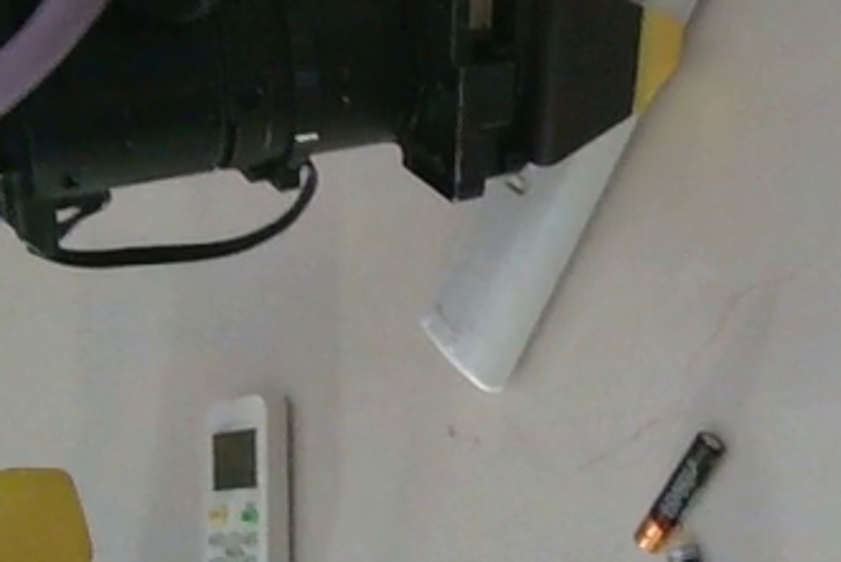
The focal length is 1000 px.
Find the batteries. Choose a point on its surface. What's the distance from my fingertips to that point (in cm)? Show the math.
Where the fingertips would meet: pixel (583, 520), depth: about 9.4 cm
Batteries: pixel (682, 494), depth: about 31.7 cm
Ahead = object depth - fingertip depth = 31.7 - 9.4 = 22.3 cm
Right of the fingertips: about 3.5 cm
Down from the fingertips: about 7.2 cm
Straight-line distance = sqrt(ahead^2 + right^2 + down^2) = sqrt(22.3^2 + 3.5^2 + 7.2^2) = 23.7 cm
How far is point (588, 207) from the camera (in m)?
0.36
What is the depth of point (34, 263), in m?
0.69
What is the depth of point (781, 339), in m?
0.31
